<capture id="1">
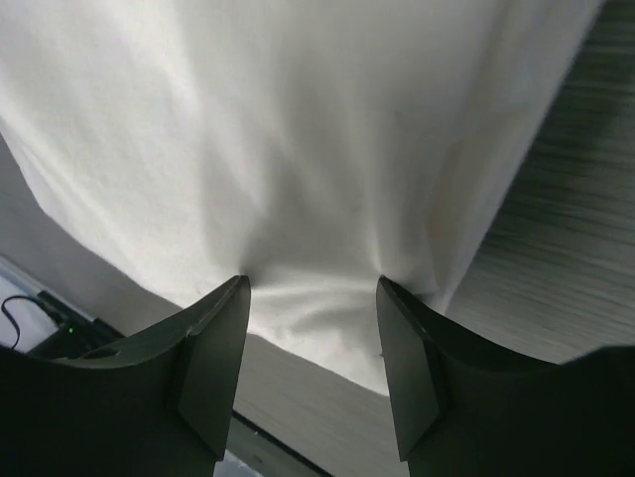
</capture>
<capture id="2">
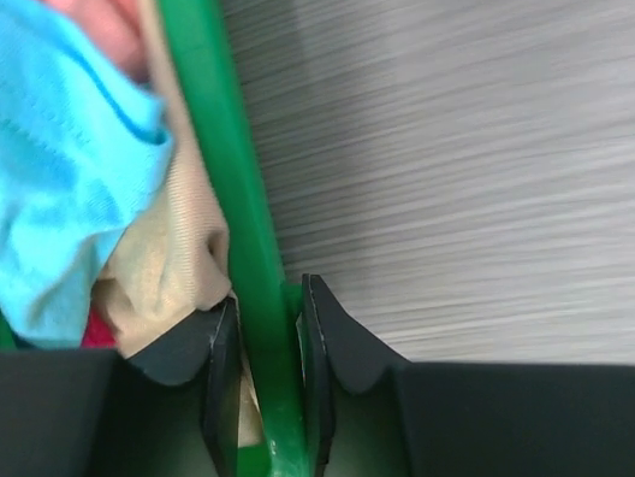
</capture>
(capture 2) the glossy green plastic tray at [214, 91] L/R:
left
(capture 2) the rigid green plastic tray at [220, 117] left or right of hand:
left
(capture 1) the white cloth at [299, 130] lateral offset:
left: 0.4 centimetres
